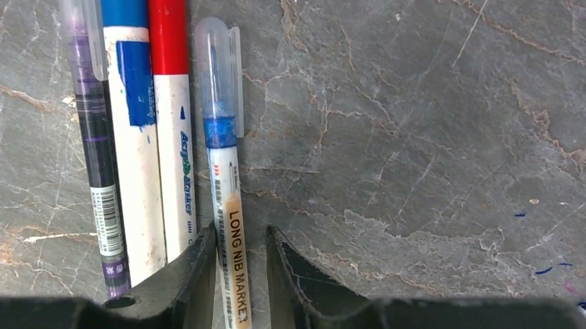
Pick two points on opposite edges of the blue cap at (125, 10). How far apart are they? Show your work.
True span: about 1.4 cm
Opposite edges: (101, 10), (146, 10)
Span in the image = 146 - 101 = 45 px
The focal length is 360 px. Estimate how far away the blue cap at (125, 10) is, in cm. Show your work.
Depth = focal length * true span / span in the image = 360 * 1.4 / 45 = 11.2 cm
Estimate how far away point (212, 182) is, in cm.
13.6
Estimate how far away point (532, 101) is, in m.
0.13
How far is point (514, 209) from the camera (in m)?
0.15
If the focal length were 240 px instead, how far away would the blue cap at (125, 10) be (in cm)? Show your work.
Depth = focal length * true span / span in the image = 240 * 1.4 / 45 = 7.5 cm
